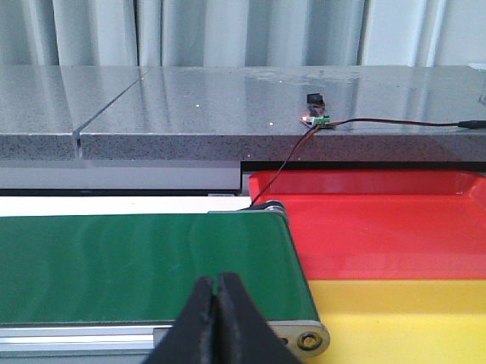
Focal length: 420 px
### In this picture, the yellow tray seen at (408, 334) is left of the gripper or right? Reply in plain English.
For alignment with the yellow tray seen at (408, 334), the direction of travel is right.

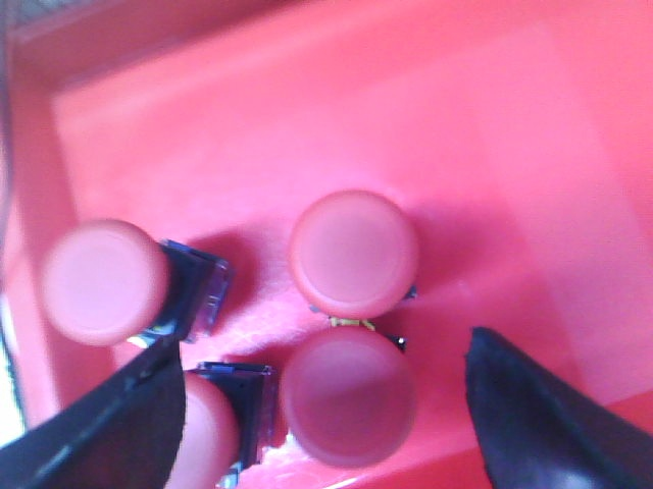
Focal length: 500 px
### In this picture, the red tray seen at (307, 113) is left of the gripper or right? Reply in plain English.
For alignment with the red tray seen at (307, 113), the direction of travel is left.

